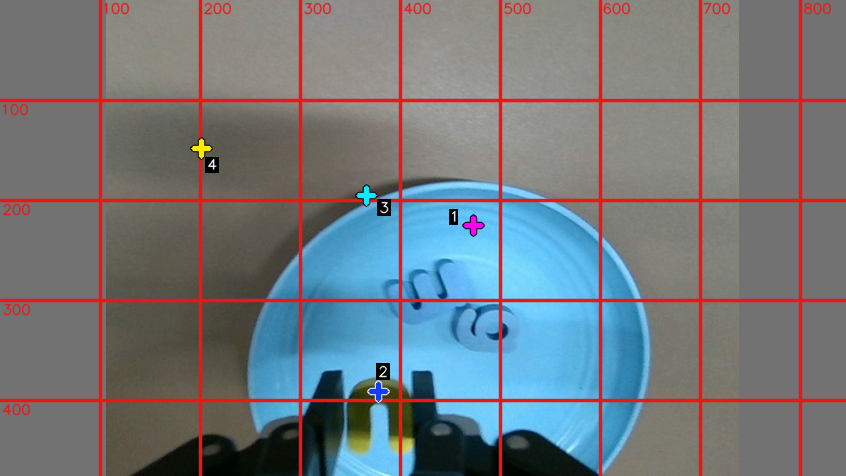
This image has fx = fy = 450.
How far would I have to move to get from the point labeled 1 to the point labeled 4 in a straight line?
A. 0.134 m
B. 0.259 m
A.
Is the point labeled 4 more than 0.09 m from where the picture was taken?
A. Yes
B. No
A.
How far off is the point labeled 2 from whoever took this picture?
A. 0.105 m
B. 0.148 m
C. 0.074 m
B.
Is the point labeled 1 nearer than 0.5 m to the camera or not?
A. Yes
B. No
A.
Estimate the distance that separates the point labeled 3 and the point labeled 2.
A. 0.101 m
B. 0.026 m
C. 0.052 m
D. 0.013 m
A.
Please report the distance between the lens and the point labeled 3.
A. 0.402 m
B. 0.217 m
B.
